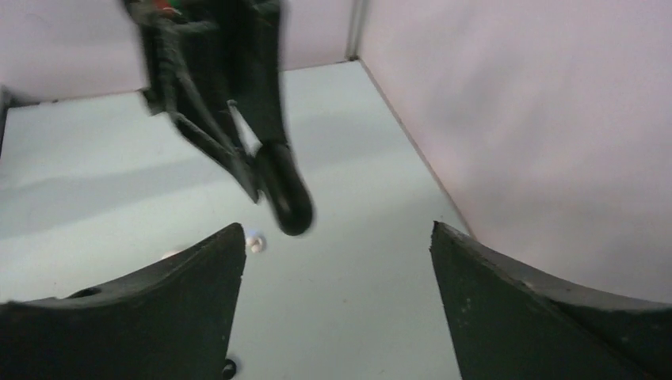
Operator: How far is pixel column 476, row 117 from me, looking through this camera in centimetres? Just the number.
Robot: 52.7
Operator: I'd like the distance from the camera to pixel column 342, row 326. Use centimetres. Just the number.
Robot: 47.8
Operator: Depth order question: does pixel column 357, row 298 come after pixel column 535, row 310 going away from the camera? Yes or no?
Robot: Yes
Operator: Find the distance between pixel column 198, row 127 and the camera. Use centimetres. Just the number.
Robot: 22.1
Operator: Between pixel column 198, row 127 and pixel column 342, row 326, how far is it in centimetres? Just the number.
Robot: 35.9
